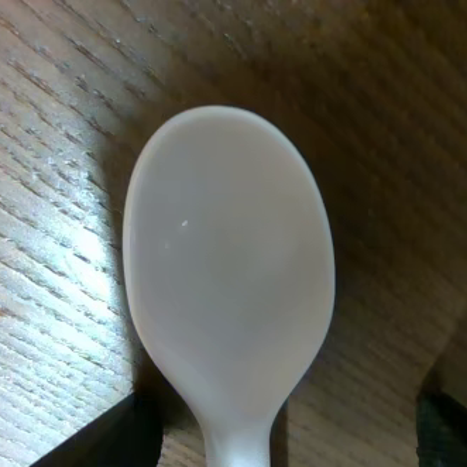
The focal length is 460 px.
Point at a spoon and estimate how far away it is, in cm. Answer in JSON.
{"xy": [229, 251], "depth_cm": 7.1}
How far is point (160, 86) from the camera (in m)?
0.067
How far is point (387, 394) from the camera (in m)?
0.095
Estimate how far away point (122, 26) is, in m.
0.063
